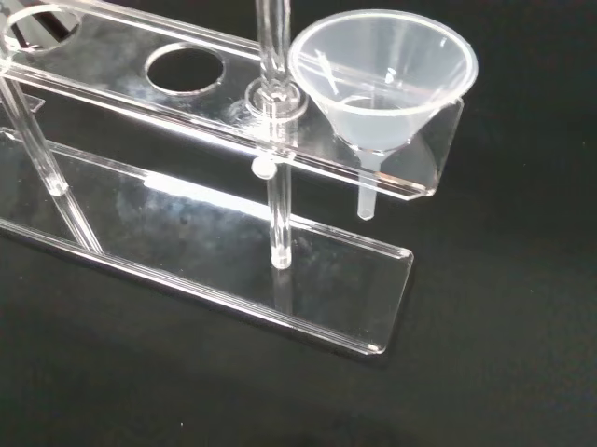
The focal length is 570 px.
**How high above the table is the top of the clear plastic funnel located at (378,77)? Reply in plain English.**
Measured up from the table, the highest point of the clear plastic funnel located at (378,77) is at 221mm.

